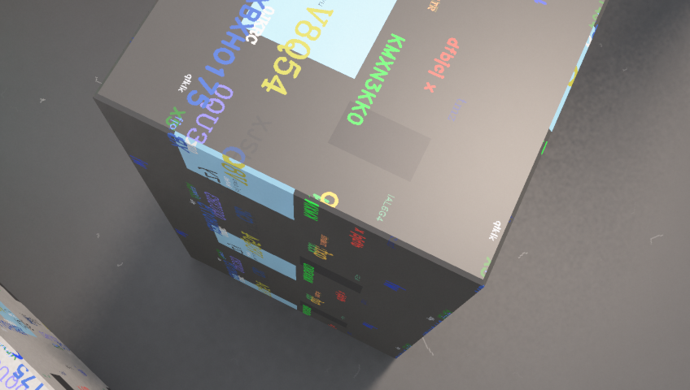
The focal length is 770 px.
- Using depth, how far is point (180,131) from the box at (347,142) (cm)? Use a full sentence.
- Point (180,131) and the box at (347,142) sit about 2.9 cm from each other.
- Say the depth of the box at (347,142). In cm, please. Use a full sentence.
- The distance between the lens and the box at (347,142) is 13.5 cm.
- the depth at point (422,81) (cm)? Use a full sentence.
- In this image, the depth of point (422,81) is roughly 14.0 cm.
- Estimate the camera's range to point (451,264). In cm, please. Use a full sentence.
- The camera is separated from point (451,264) by 13.0 cm.
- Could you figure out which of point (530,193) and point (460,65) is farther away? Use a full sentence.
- Measured from the camera, the farther of point (530,193) and point (460,65) is point (530,193).
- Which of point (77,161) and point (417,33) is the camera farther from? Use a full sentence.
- When point (77,161) and point (417,33) are compared by camera distance, the farther is point (77,161).
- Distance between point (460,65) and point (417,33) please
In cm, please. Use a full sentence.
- A string stretched from point (460,65) to point (417,33) would measure 1.0 cm.
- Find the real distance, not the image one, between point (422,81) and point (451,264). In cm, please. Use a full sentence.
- Taking depth into account, point (422,81) and point (451,264) are 3.4 cm apart.
